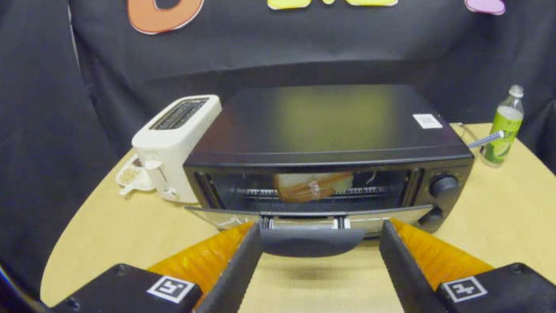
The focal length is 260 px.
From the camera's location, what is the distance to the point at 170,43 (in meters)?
0.609

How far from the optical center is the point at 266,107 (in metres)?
0.354

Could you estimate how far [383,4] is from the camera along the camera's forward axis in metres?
0.503

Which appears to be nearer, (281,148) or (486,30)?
(281,148)

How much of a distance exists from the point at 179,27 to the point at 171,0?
0.104m

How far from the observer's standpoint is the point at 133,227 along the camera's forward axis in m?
0.415

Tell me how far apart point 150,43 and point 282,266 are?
2.341 feet

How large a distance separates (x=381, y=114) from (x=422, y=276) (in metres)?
0.256

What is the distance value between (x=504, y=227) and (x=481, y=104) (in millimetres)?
542

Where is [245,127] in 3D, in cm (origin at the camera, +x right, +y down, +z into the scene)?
(-4.0, -4.0, 31.4)

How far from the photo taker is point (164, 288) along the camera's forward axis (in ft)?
0.245

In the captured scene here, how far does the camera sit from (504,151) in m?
0.357

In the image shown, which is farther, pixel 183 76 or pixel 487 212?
pixel 183 76

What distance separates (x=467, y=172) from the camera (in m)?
0.219

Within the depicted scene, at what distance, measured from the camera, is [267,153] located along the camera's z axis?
263 mm

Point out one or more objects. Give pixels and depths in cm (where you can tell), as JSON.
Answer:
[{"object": "green-labelled bottle", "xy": [505, 127]}, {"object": "wooden table", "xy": [520, 232], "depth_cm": 25.5}, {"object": "black toaster oven", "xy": [325, 135], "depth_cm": 27.7}, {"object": "white pop-up toaster", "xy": [176, 143], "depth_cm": 37.8}, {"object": "small dish", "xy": [132, 177], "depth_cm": 52.6}]

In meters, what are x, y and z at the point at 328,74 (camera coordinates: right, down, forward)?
(0.123, -0.238, 0.609)

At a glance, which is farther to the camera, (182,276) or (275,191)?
(275,191)
